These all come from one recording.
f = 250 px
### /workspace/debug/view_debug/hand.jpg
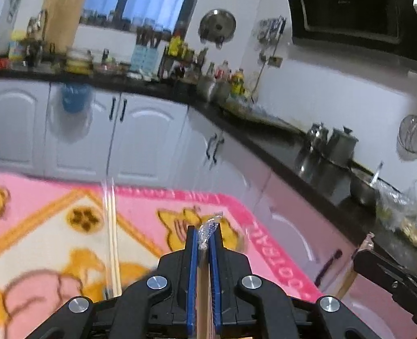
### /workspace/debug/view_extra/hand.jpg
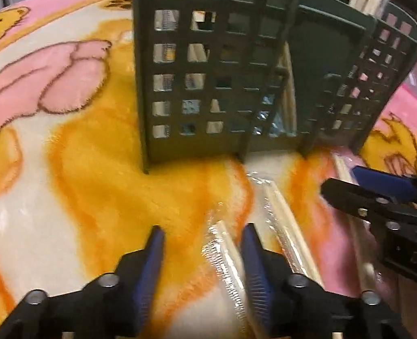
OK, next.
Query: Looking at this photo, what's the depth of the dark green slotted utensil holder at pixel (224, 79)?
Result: 11.4 centimetres
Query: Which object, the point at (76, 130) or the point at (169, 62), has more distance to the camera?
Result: the point at (76, 130)
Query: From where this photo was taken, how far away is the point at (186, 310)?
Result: 9.9 centimetres
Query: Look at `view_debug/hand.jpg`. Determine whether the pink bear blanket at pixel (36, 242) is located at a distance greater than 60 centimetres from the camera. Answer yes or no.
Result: no
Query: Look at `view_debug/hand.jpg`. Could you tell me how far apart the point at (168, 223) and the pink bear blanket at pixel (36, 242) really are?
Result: 31.3 centimetres
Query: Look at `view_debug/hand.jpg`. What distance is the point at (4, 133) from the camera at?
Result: 108.0 centimetres
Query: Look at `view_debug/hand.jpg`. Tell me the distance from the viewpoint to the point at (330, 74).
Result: 123.5 centimetres
